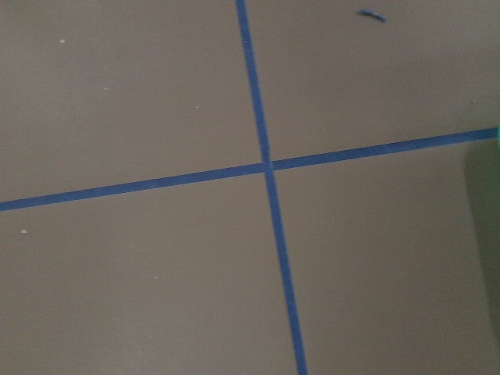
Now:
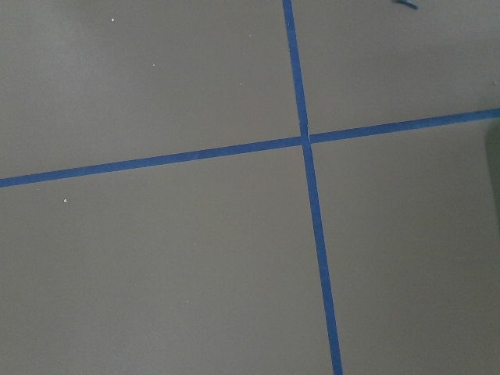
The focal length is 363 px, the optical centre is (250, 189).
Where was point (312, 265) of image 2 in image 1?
[275, 300]
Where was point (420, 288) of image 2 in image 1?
[391, 325]
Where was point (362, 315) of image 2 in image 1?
[329, 353]
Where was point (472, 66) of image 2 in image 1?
[448, 83]
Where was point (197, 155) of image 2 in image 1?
[154, 185]
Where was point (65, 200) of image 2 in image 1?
[22, 231]
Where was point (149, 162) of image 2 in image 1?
[105, 192]
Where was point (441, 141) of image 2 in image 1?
[413, 167]
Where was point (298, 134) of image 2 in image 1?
[260, 161]
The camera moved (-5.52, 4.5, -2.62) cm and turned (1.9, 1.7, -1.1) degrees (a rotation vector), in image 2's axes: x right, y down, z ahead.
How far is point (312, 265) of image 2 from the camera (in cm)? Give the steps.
Same point in image 1: (275, 300)
Lens distortion: small
Without the rotation = (275, 300) rotated by (-1.9, -1.7, 1.1) degrees = (262, 313)
Parallax in x = 262 - 312 = -50 px
Pixels from centre = 262 - 250 = 12 px
Depth = (focal length * move right - pixels from centre * move ahead) / parallax = (363 * (-5.52) - 12 * (-2.62)) / (-50) = (-2003.76 - (-31.44)) / (-50) = -1972.32 / (-50) = 39.4 cm
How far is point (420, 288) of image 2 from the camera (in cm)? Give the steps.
Same point in image 1: (391, 325)
Lens distortion: small
Without the rotation = (391, 325) rotated by (-1.9, -1.7, 1.1) degrees = (378, 340)
Parallax in y = 340 - 288 = 52 px
Pixels from centre = 340 - 189 = 151 px
Depth = (focal length * move down - pixels from centre * move ahead) / parallax = (363 * 4.5 - 151 * (-2.62)) / 52 = (1633.5 - (-395.62)) / 52 = 2029.12 / 52 = 39.0 cm
